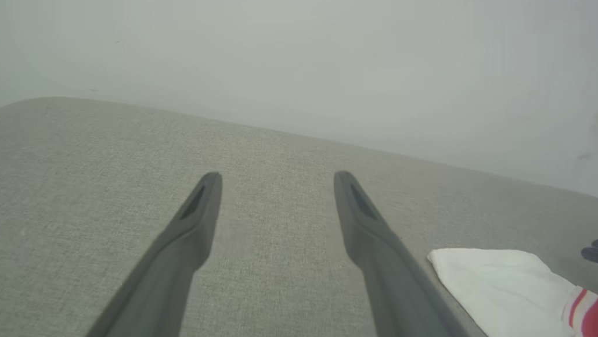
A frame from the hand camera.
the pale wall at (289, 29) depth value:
0.50 m
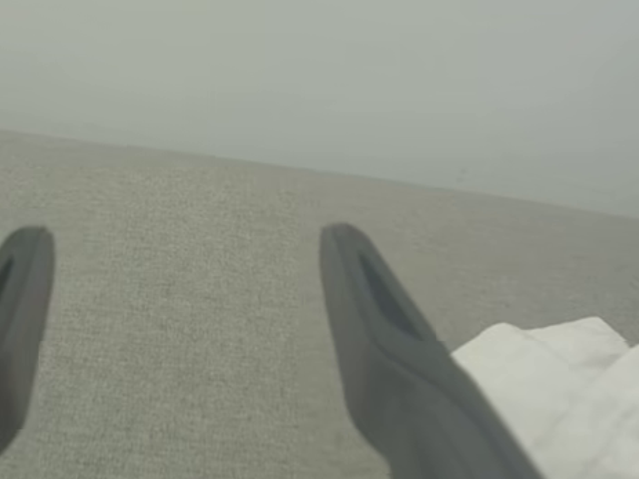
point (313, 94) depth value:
0.62 m
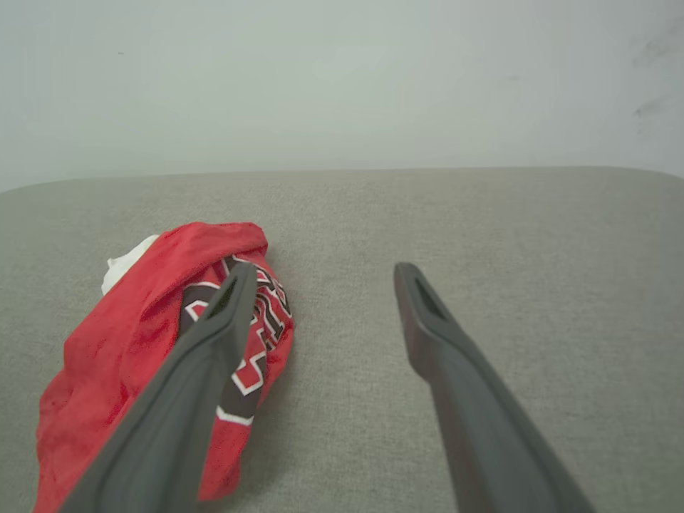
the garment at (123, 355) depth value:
0.17 m
